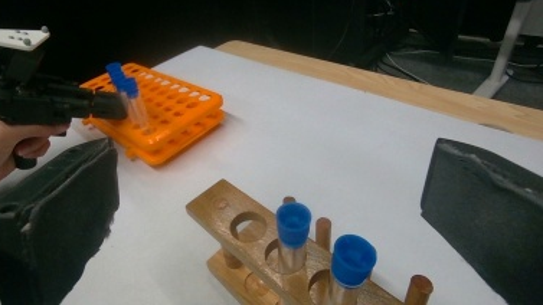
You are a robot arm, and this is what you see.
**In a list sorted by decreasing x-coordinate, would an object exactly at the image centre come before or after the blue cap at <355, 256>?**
After.

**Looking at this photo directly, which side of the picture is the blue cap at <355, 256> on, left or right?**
Right.

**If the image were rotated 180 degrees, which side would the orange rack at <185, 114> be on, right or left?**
Right.

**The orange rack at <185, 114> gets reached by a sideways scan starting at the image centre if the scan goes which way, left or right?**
Left.

